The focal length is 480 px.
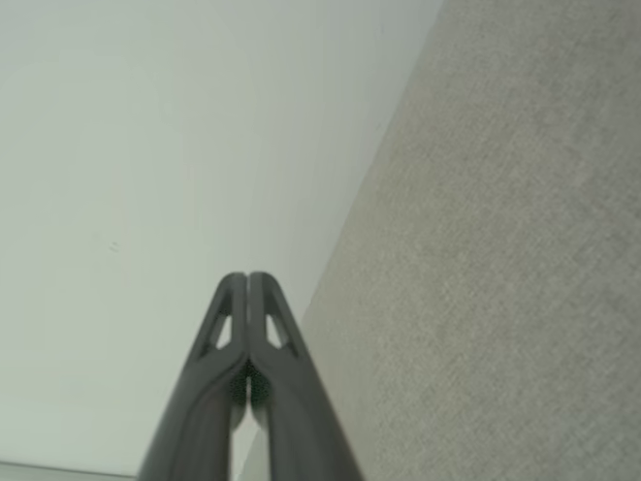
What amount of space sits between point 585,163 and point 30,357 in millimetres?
870

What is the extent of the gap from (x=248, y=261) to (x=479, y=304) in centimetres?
50.9

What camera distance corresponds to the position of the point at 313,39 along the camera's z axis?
0.563 metres

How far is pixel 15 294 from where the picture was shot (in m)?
0.691

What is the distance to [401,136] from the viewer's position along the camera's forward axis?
360mm

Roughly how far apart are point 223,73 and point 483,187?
16.18 inches

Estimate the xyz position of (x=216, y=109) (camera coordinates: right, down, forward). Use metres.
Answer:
(-0.131, -0.166, 0.588)

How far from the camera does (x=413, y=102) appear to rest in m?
0.353

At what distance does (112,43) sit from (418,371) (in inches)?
19.53

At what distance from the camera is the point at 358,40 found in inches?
22.51

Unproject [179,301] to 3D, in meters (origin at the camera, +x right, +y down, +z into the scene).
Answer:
(-0.229, 0.097, 0.743)

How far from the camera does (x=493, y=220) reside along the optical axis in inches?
9.42

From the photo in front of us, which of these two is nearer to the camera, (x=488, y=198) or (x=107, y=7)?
(x=488, y=198)

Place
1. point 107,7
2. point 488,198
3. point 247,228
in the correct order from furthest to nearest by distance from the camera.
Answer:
point 247,228
point 107,7
point 488,198

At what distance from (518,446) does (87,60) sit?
57.1 cm

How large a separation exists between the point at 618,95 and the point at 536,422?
12.5cm

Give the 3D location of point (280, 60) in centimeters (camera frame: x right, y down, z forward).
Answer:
(-4.9, -21.5, 56.9)

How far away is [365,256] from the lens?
1.224 ft

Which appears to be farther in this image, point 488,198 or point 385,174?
point 385,174

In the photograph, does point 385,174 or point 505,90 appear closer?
point 505,90

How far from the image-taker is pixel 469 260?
0.249m

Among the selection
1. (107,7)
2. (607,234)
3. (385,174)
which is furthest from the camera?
(107,7)

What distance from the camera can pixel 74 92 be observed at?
54.8cm
